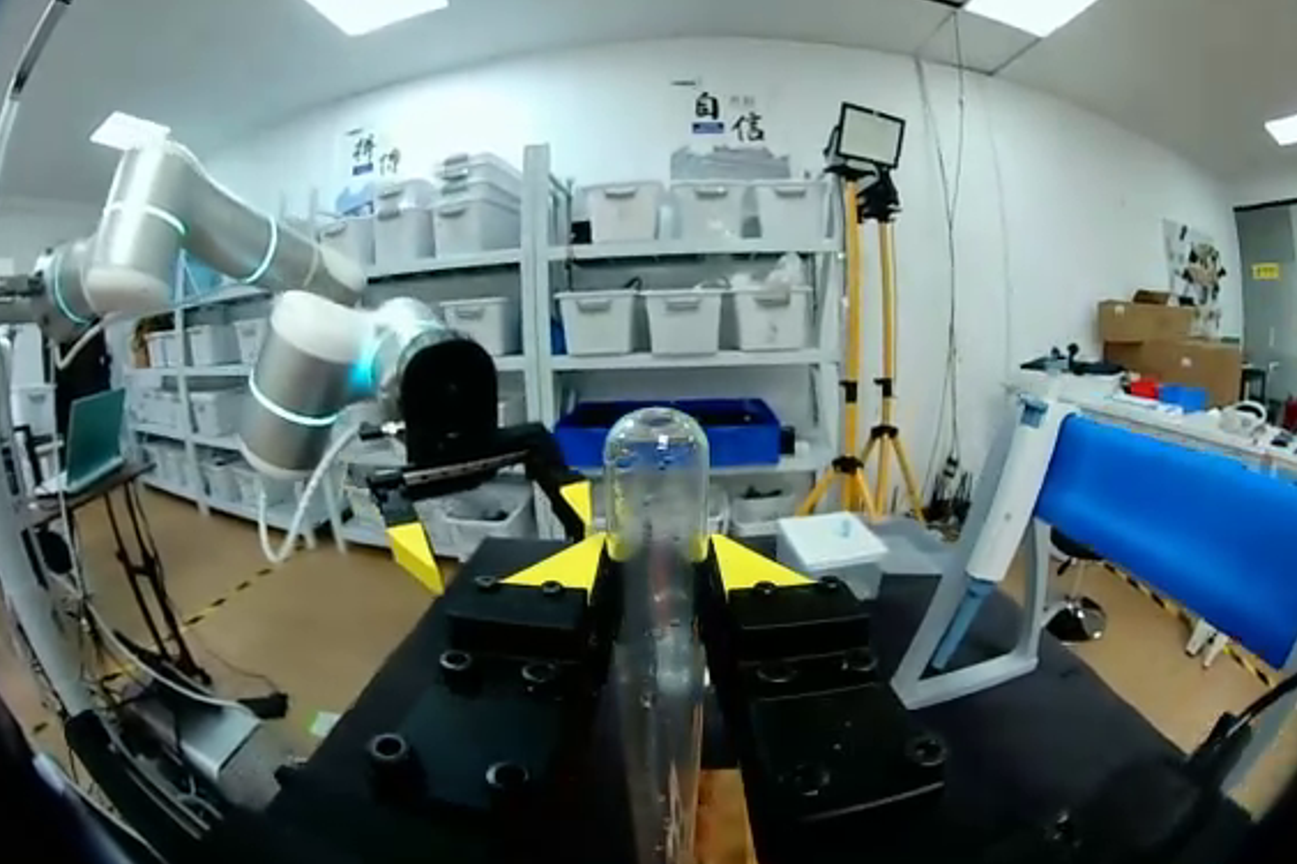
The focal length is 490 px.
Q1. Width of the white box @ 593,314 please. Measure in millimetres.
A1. approx. 255 millimetres

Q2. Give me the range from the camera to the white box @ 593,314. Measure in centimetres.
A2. approx. 174.9 centimetres

